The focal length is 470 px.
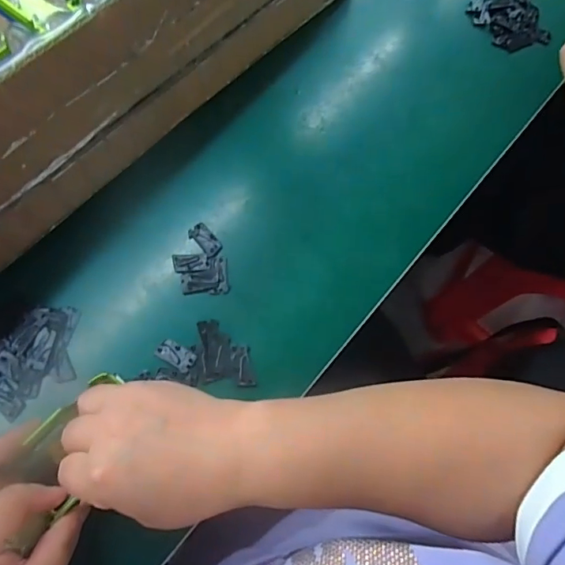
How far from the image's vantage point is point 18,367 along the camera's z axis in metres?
0.368

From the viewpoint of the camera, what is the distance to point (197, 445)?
0.916 ft

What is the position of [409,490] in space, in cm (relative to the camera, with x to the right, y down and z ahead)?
(7.1, 11.7, 28.2)

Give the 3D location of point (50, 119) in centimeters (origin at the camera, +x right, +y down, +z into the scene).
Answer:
(-17.0, -11.9, 32.5)

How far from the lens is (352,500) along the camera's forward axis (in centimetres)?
28.4

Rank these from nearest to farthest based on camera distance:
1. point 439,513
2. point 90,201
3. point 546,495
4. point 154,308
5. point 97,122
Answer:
1. point 546,495
2. point 439,513
3. point 97,122
4. point 90,201
5. point 154,308

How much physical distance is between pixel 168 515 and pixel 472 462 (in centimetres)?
17.6

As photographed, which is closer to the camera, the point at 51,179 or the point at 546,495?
the point at 546,495

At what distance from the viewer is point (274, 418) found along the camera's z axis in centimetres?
29.5

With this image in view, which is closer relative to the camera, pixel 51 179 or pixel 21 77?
pixel 21 77

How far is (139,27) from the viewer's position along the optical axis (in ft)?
1.113

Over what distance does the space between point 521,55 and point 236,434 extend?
0.501 m

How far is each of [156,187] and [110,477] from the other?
0.958ft

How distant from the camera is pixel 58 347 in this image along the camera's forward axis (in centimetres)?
38.0

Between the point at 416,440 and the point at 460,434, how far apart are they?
0.98 inches

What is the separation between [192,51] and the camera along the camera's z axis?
0.405 m

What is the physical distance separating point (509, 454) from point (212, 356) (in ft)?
0.700

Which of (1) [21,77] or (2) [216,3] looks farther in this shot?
(2) [216,3]

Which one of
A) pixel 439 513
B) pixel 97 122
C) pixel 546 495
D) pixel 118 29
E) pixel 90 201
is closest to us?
pixel 546 495

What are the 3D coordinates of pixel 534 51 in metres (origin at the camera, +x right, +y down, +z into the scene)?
(0.273, -0.252, 0.519)

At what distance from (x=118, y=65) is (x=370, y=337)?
45.1 cm

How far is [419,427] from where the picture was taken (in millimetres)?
291

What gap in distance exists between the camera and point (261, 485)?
279 mm
